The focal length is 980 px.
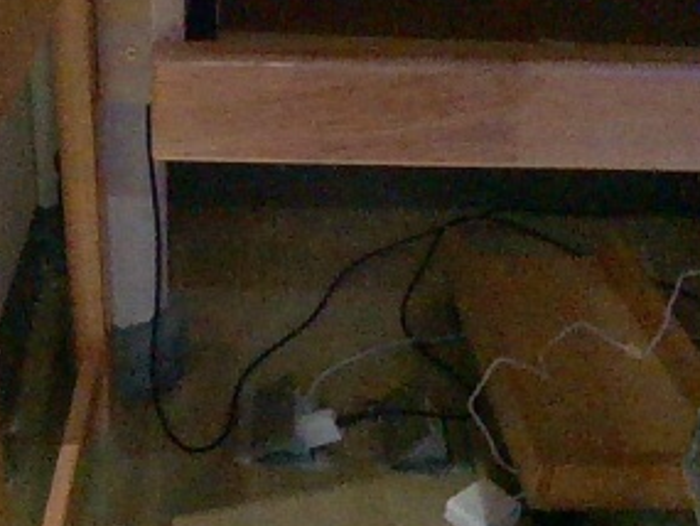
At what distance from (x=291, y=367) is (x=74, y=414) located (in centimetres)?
31.8

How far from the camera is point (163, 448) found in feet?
3.682

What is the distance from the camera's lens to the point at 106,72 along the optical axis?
92.9 centimetres

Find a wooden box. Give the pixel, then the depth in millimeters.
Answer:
[566, 369], 1205 millimeters

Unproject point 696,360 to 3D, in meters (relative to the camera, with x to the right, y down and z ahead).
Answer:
(0.410, 0.115, 1.245)

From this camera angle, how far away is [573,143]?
407mm

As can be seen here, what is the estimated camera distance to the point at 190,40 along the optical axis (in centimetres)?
38.8

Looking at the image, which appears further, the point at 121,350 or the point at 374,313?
the point at 374,313

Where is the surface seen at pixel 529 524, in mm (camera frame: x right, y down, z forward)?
(189, 281, 1099)

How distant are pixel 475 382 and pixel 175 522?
1.416 ft

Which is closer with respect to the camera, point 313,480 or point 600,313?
point 313,480

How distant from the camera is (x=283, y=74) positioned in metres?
0.380

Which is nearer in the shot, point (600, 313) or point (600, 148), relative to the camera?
point (600, 148)

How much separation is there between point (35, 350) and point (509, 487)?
1.963 ft

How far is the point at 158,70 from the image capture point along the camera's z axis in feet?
1.222

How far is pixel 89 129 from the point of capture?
3.039ft

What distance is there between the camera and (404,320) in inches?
54.16

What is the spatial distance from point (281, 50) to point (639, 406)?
34.97 inches
